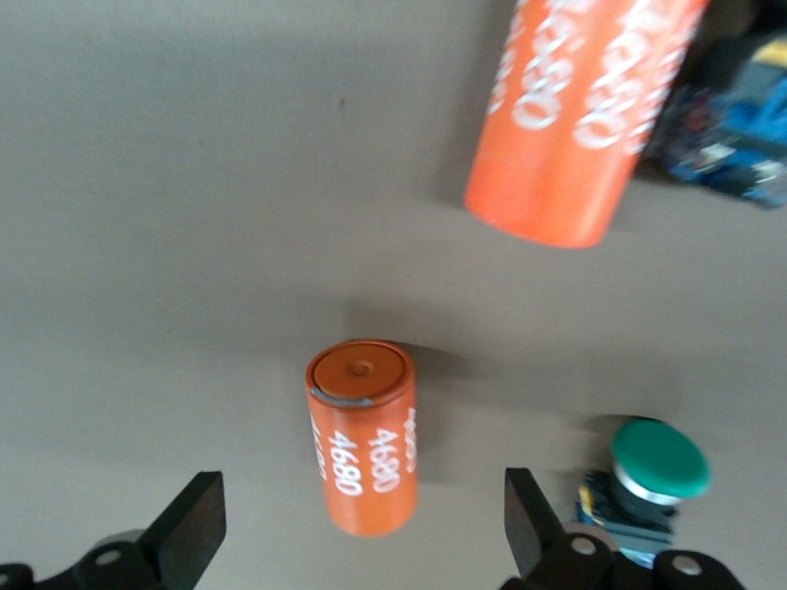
- what correction lines the end effector up with the orange cylinder? horizontal and vertical
(Unit: centimeters)
- 0.3 cm to the left, then 0.7 cm up
- Lateral offset, tool tip to the green button (centimeters)?
- 11.4 cm to the right
- Along the direction of approach, how far does the green button lie ahead of the tips (centimeters)?
- 2.8 cm
- How far forward along the tool axis does the orange cylinder sit relative to the gripper's fingertips (centimeters)?
- 2.5 cm
